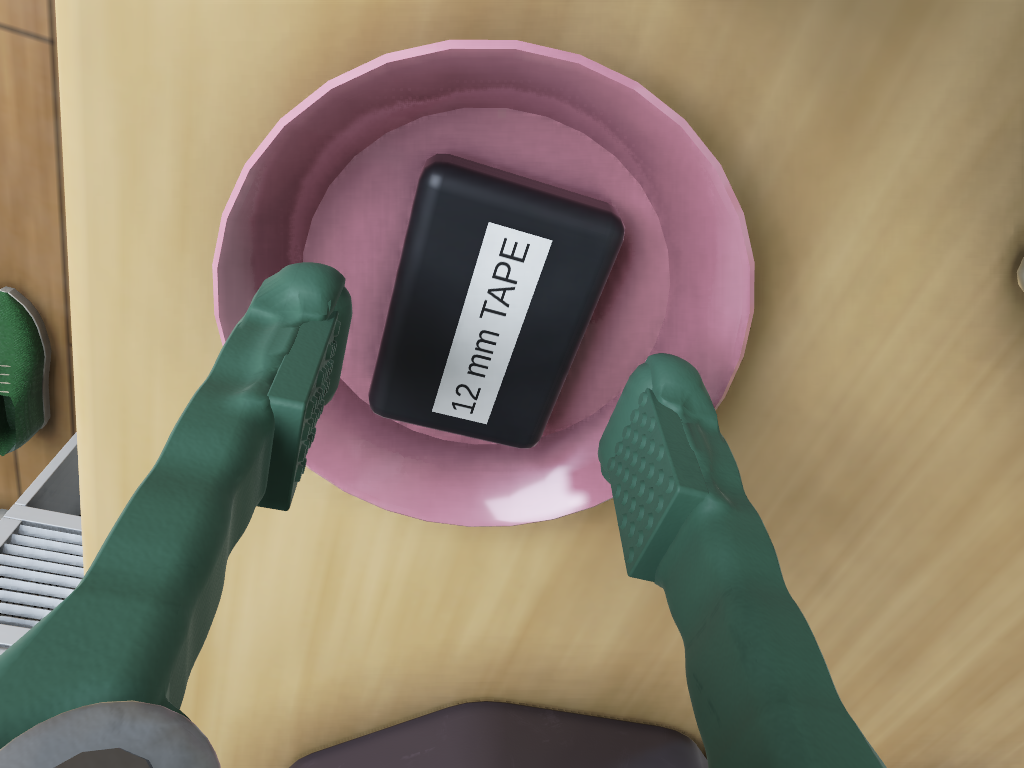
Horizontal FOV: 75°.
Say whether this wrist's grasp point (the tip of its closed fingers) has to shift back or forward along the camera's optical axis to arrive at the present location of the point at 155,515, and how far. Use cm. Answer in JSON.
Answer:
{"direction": "back", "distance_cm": 6.3}

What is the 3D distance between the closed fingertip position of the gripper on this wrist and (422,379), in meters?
0.028

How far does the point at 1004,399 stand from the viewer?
191 mm

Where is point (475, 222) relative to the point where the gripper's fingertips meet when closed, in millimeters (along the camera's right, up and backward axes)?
(-2, 32, -2)

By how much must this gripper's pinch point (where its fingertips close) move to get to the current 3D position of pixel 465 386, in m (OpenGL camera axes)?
(-0.006, -0.002, -0.024)

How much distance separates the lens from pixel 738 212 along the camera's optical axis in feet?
0.444

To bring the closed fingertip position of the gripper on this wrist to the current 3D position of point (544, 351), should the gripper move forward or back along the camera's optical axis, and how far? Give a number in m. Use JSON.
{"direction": "forward", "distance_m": 0.019}

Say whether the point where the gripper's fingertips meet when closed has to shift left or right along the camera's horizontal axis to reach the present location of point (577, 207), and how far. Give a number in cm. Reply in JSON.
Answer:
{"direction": "right", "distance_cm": 1.9}

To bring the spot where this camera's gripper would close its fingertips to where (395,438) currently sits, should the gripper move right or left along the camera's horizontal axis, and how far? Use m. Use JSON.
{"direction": "left", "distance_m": 0.027}

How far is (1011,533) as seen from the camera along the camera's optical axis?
0.726ft

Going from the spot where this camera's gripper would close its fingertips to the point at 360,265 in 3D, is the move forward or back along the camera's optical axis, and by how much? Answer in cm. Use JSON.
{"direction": "forward", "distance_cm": 2.4}

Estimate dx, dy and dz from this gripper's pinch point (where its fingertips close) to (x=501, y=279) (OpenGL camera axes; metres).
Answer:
(0.003, 0.021, -0.009)

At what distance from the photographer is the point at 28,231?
3.114 ft

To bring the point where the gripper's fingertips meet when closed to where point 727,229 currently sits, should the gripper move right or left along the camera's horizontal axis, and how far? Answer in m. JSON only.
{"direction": "right", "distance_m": 0.051}

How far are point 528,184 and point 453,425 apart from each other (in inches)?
2.41

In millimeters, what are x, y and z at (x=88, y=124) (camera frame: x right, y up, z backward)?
(-92, 56, -144)

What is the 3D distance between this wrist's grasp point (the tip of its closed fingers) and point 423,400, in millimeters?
31

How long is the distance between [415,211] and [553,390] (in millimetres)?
54

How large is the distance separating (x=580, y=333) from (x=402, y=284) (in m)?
0.042

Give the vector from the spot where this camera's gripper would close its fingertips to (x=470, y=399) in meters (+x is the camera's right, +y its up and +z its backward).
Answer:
(-0.004, -0.005, -0.026)
